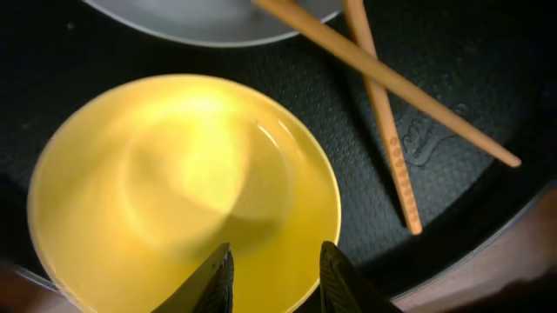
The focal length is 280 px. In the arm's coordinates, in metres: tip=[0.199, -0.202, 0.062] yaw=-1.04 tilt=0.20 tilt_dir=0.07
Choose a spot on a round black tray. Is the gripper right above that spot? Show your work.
Round black tray: pixel (468, 48)
Spot straight below the gripper: (268, 194)
Error right in the picture ≈ 0.111 m
Error up in the picture ≈ 0.074 m
Picture right, in the arm's axes = (cos(yaw), sin(yaw)) = (cos(-1.04), sin(-1.04)) = (0.506, -0.862)
Picture up, in the arm's axes = (-sin(yaw), cos(yaw)) = (0.862, 0.506)
Move = error right × picture right + error up × picture up = 0.111 × (0.506, -0.862) + 0.074 × (0.862, 0.506) = (0.120, -0.058) m
New position = tip + move = (0.199, -0.202) + (0.120, -0.058) = (0.319, -0.260) m
Distance to move = √(0.120² + (-0.058)²) = 0.133 m
Lined up (within 0.02 m)? 0.133 ≥ 0.02, so no
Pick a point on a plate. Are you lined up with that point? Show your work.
Plate: pixel (183, 169)
Spot straight below the gripper: (268, 194)
Error right in the picture ≈ -0.043 m
Error up in the picture ≈ 0.015 m
Picture right, in the arm's axes = (cos(yaw), sin(yaw)) = (cos(-1.04), sin(-1.04)) = (0.506, -0.862)
Picture up, in the arm's axes = (-sin(yaw), cos(yaw)) = (0.862, 0.506)
Move = error right × picture right + error up × picture up = -0.043 × (0.506, -0.862) + 0.015 × (0.862, 0.506) = (-0.009, 0.045) m
New position = tip + move = (0.199, -0.202) + (-0.009, 0.045) = (0.190, -0.157) m
Distance to move = √((-0.009)² + 0.045²) = 0.046 m
Lined up (within 0.02 m)? 0.046 ≥ 0.02, so no
